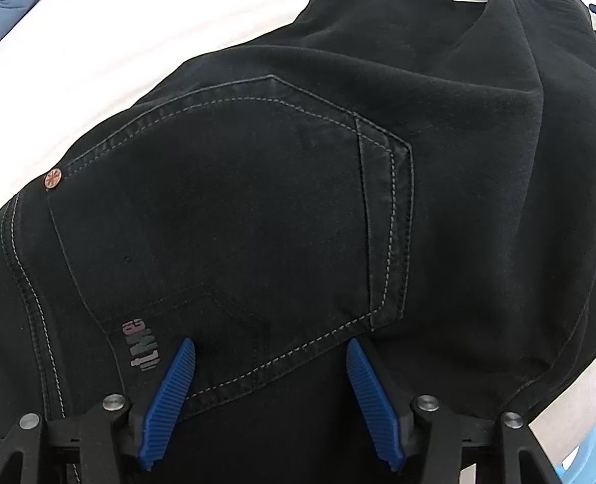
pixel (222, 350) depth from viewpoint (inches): 5.1
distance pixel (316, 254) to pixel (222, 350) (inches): 2.3
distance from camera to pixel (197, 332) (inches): 5.2
